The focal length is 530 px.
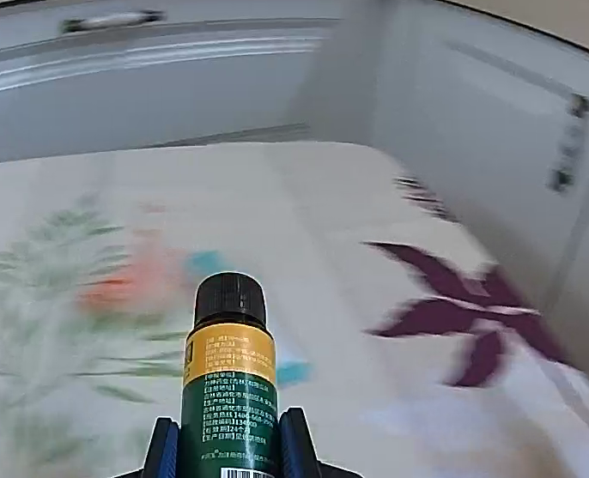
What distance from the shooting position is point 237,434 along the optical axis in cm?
10.3

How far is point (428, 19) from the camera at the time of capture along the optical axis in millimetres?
692

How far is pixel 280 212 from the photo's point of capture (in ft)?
1.107

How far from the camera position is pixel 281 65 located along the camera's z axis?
2.340 feet

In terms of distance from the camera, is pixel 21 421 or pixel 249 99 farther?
pixel 249 99

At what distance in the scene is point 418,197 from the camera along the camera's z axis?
37.6 centimetres

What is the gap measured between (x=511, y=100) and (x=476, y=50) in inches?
3.28

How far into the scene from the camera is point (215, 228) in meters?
0.316

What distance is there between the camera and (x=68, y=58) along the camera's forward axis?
55.4 centimetres

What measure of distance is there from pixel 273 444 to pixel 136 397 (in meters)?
0.113

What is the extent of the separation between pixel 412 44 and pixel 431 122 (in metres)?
0.120

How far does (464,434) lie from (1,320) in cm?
22.1

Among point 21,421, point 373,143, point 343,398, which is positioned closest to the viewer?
point 21,421

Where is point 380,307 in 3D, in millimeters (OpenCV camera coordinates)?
(44, 34, 264)

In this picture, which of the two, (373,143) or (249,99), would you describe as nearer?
(249,99)

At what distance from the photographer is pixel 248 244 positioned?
0.304m

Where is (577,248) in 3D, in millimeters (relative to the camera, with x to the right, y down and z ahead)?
(343, 2, 572)

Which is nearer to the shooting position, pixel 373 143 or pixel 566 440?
pixel 566 440

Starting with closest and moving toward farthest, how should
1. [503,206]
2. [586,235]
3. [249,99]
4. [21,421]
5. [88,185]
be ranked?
[21,421]
[88,185]
[586,235]
[503,206]
[249,99]

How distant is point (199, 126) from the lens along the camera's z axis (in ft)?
2.281

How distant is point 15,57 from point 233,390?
56.2 centimetres

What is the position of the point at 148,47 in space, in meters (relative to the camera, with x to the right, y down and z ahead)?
(-0.171, -0.240, 0.602)

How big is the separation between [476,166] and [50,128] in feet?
1.811
